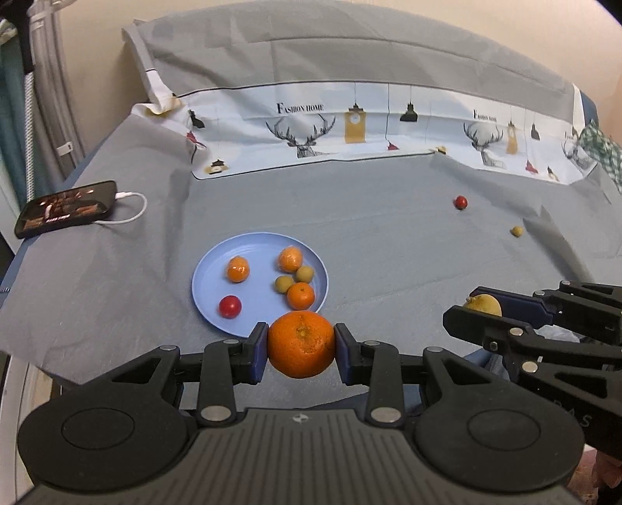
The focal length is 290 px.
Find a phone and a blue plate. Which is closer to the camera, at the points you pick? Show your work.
Phone: pixel (67, 208), depth: about 28.8 cm
Blue plate: pixel (205, 279), depth: about 42.7 cm
Comparison: 28.8 < 42.7
Closer to the camera: phone
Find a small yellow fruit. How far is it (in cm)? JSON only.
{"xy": [516, 231], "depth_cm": 55.6}
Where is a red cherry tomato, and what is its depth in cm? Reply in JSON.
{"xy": [229, 307], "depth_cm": 38.2}
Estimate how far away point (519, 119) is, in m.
0.761
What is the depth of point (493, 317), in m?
0.123
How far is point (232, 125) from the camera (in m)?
0.690
